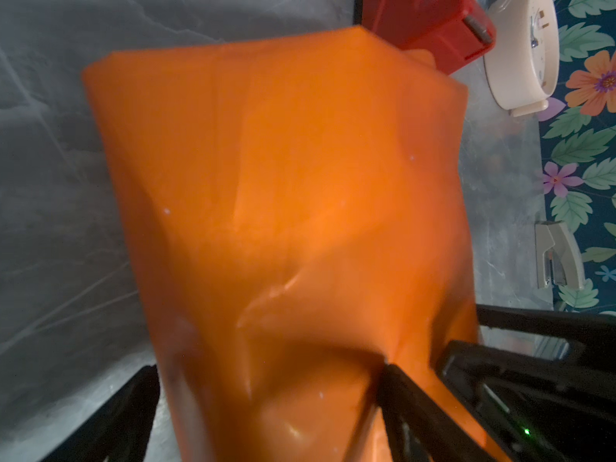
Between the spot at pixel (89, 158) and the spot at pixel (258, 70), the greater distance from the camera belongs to the spot at pixel (89, 158).
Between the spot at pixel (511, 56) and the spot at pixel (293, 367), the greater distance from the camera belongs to the spot at pixel (511, 56).
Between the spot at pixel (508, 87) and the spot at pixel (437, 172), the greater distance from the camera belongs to the spot at pixel (508, 87).
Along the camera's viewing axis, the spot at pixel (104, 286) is 8.9 cm out.
